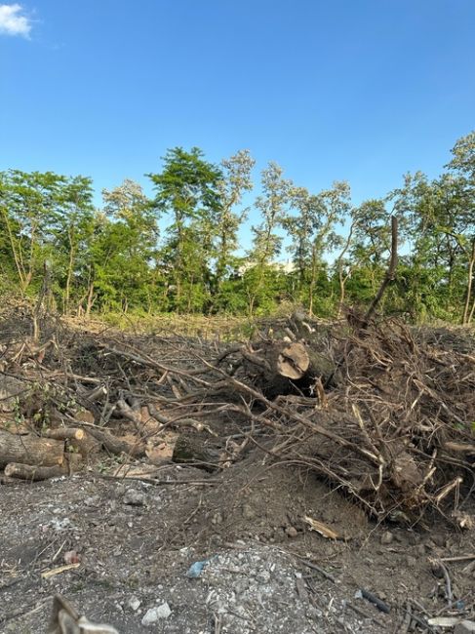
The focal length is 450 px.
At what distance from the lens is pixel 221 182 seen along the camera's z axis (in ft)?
57.7

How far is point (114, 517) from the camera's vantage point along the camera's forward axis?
283cm

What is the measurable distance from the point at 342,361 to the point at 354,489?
1736mm

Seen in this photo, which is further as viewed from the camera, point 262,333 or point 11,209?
point 11,209

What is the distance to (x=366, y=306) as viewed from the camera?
4.71m

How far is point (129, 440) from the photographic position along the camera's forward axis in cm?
451

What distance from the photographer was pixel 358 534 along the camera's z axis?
8.27 feet

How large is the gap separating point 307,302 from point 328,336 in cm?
1376

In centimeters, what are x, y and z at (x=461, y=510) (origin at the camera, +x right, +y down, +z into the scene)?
(132, 114, 266)

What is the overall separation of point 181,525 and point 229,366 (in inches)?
108

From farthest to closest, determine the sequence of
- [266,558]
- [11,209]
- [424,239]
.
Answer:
[424,239] → [11,209] → [266,558]

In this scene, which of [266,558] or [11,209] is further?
[11,209]

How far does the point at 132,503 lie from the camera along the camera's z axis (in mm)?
2988

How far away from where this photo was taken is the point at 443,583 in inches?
85.4

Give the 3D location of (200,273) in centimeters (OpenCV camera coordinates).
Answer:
(-140, -163, 1708)

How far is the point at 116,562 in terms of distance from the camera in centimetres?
238

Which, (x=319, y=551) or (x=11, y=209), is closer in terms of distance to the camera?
(x=319, y=551)

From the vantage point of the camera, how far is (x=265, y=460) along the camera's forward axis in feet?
9.32

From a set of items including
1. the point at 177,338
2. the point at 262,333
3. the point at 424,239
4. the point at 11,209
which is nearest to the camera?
the point at 262,333

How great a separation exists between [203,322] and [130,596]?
9.50 metres

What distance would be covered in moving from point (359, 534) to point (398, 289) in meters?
13.0

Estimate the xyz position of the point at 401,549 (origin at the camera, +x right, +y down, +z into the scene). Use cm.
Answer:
(88, 125, 243)

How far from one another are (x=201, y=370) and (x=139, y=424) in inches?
32.6
